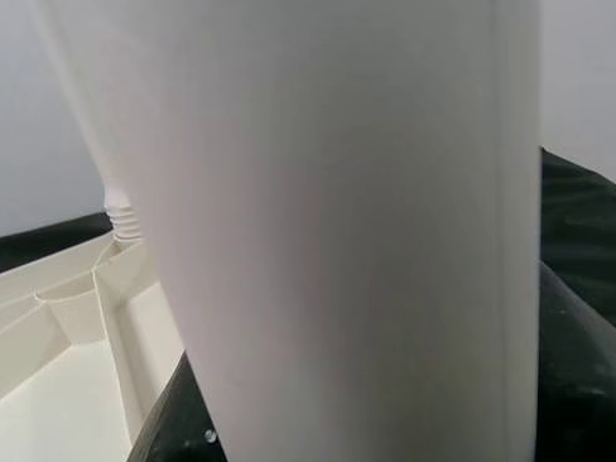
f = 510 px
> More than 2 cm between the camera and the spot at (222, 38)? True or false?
true
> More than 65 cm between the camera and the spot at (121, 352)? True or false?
false
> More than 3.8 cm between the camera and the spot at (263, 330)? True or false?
true
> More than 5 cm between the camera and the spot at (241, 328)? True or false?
true
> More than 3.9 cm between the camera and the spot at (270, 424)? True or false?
true
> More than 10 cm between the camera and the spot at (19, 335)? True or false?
true
